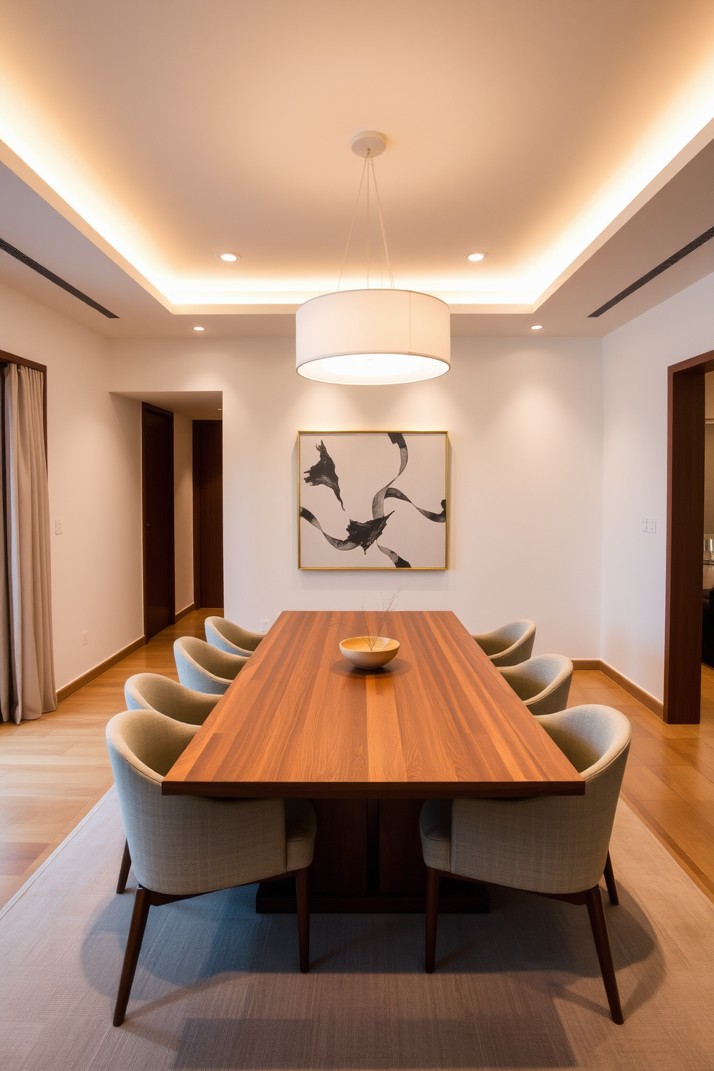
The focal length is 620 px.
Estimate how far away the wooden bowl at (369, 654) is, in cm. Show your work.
Edge pixels: (338, 646), (399, 646)
Real size ≈ 23.5 cm
Apparent size = 399 - 338 = 61 px
Depth = focal length * real size / apparent size = 620 * 23.5 / 61 = 238.9 cm
